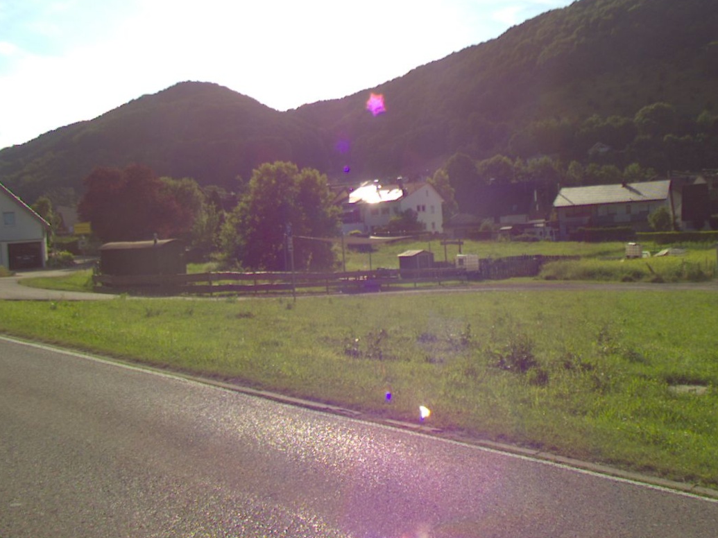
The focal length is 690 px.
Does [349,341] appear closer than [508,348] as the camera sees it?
No

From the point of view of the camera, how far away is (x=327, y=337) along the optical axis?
13080mm

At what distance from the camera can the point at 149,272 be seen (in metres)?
28.2

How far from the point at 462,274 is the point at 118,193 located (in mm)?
43771

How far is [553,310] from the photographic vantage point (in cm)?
1960

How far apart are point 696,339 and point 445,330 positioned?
4587mm

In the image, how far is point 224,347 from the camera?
39.0 ft

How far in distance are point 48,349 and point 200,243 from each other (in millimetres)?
67221

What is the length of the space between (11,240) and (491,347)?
2506 inches

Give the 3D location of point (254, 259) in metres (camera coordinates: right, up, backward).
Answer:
(-8.31, 0.78, -55.16)

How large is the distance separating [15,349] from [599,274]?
36.0m

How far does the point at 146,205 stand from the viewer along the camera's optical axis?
6797cm

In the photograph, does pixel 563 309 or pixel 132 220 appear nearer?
pixel 563 309

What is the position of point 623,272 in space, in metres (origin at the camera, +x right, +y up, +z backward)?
(14.92, -0.19, -39.38)

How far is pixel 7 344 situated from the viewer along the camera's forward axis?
9.71m

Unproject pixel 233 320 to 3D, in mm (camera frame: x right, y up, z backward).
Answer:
(-3047, -1203, -16829)

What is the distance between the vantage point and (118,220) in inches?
2627

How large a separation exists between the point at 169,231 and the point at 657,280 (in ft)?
163

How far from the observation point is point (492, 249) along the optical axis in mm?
79388

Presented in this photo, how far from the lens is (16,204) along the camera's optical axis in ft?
211

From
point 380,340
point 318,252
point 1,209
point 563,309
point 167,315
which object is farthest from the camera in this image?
point 1,209

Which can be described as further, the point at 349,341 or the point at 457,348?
the point at 349,341

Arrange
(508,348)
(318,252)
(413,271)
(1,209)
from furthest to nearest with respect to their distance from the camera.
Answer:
(1,209)
(318,252)
(413,271)
(508,348)
